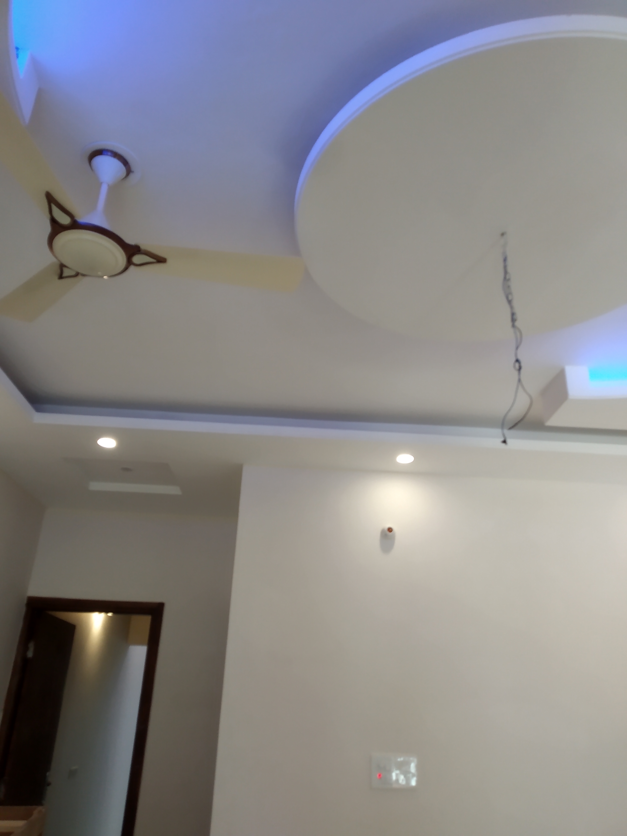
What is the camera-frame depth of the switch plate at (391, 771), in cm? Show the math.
Edges: (371, 771), (417, 771)
Physical size across the line of sight ≈ 22.9 cm
Size in the image = 417 - 371 = 46 px
Focal length ≈ 630 px
Distance = focal length * physical size / size in the image = 630 * 22.9 / 46 = 313.6 cm
